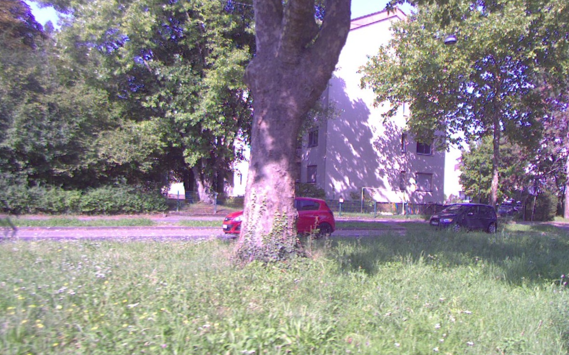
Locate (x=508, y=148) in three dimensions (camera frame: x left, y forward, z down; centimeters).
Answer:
(-2241, 4512, -286)

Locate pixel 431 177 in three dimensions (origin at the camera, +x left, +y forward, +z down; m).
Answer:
(-11.98, 37.30, -0.05)

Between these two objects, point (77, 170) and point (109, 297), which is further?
point (77, 170)

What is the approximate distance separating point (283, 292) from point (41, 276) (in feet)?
9.03

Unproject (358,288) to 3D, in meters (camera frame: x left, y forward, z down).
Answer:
(-0.88, 5.47, 1.26)

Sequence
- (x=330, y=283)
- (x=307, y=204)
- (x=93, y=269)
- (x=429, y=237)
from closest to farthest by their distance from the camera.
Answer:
1. (x=330, y=283)
2. (x=93, y=269)
3. (x=429, y=237)
4. (x=307, y=204)

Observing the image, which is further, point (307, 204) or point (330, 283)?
point (307, 204)

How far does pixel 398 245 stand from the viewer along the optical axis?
8.73 m

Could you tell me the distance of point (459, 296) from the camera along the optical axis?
4998 mm

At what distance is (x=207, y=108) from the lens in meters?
23.8

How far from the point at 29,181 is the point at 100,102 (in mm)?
5968

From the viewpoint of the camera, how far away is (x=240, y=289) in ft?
17.9

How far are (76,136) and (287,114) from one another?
75.3 ft

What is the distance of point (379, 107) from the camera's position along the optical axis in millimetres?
35323

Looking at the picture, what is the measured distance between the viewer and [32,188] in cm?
2236

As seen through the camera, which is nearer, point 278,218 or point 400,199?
point 278,218

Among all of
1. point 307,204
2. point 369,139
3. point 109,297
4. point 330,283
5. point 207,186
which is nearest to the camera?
point 109,297

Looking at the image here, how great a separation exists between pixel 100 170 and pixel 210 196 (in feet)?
18.7

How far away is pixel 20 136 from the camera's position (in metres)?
22.1

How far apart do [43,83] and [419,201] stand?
2630 centimetres

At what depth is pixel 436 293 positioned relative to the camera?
522cm

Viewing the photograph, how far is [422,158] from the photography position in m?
36.9

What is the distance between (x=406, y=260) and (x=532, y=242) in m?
3.84
